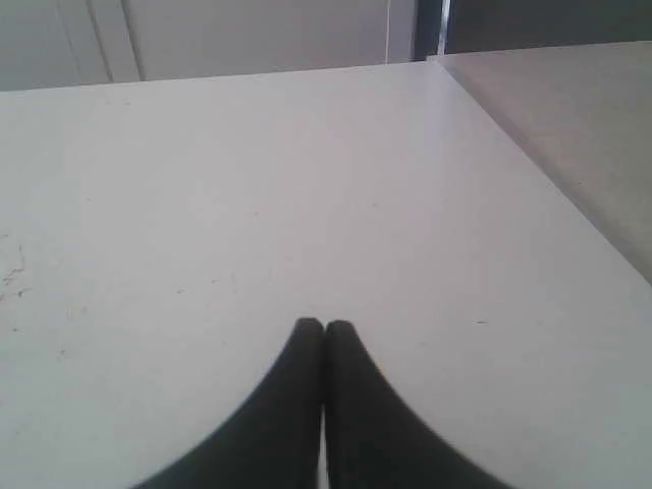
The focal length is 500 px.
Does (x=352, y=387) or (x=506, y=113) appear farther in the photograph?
(x=506, y=113)

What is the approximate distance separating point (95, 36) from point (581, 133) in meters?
0.813

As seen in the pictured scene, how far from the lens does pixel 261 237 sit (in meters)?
0.400

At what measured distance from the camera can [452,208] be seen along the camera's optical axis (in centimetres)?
41.8

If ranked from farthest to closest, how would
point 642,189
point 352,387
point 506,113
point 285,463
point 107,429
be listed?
point 506,113
point 642,189
point 107,429
point 352,387
point 285,463

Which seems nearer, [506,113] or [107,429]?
[107,429]

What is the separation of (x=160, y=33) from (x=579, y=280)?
0.830 meters

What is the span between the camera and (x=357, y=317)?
0.327m

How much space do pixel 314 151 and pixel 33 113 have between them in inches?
14.53

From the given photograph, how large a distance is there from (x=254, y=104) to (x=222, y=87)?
0.258ft

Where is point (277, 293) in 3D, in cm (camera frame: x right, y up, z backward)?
(-3.3, -5.0, -34.9)

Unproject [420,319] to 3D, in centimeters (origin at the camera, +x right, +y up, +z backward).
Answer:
(6.1, -6.3, -32.3)

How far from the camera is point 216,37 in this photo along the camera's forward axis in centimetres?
92.1

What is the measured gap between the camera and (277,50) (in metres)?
0.941

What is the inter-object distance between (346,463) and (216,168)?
44.8 centimetres

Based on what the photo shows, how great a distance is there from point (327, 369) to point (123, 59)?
970 millimetres

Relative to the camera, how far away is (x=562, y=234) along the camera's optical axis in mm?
382

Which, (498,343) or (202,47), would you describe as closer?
(498,343)

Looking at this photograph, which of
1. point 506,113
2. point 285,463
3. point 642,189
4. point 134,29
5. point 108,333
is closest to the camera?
point 285,463

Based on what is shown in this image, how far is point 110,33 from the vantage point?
0.906 meters

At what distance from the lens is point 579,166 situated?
466 mm

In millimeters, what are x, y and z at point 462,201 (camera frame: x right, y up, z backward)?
(116, 17, -425)

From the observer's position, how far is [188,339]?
0.321 metres
